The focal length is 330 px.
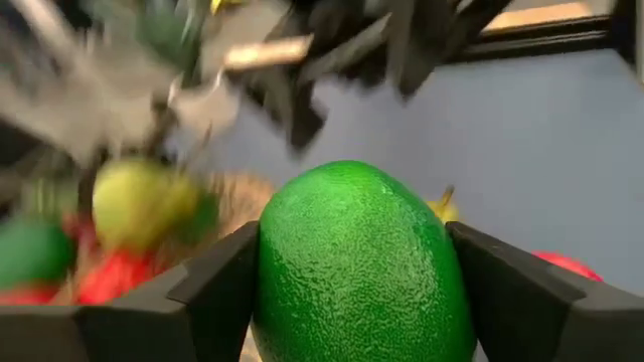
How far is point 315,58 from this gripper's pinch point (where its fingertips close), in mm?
166

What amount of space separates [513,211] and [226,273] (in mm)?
319

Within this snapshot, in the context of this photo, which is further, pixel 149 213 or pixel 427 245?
pixel 149 213

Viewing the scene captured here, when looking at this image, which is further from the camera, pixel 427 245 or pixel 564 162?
pixel 564 162

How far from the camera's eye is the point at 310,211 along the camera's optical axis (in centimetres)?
8.9

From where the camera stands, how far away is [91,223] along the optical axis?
1.052 feet

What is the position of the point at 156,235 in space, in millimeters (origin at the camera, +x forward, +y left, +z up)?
(301, 156, -48)

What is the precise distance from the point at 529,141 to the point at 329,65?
0.906 ft

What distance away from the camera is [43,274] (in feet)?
0.90

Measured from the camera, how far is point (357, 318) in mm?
74

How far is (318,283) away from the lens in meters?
0.08

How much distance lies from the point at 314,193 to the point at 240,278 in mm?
30

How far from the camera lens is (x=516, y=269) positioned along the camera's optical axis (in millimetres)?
72

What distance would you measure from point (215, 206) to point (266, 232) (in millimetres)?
291

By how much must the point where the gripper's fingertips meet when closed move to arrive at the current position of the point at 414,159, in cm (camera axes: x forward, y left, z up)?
(28.8, -9.9, 4.9)

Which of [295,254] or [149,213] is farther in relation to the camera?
[149,213]

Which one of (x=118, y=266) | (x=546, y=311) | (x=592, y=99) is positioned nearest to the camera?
(x=546, y=311)

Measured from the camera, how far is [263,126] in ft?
1.73

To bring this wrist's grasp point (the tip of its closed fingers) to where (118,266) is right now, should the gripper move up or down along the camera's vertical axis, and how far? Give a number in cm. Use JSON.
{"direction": "down", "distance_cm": 5.3}

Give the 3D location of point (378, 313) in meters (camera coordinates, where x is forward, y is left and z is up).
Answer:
(0.074, -0.012, -0.029)

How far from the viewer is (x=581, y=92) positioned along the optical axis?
0.41 meters

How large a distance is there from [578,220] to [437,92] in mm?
258

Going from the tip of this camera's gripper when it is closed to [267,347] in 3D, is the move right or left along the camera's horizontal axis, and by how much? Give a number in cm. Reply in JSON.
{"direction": "left", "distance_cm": 2.5}

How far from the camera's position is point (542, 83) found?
17.02 inches

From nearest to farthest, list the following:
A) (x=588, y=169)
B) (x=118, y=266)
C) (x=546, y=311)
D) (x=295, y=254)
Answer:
(x=546, y=311)
(x=295, y=254)
(x=118, y=266)
(x=588, y=169)

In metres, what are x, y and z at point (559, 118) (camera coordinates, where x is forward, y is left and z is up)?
(0.386, -0.282, 0.079)
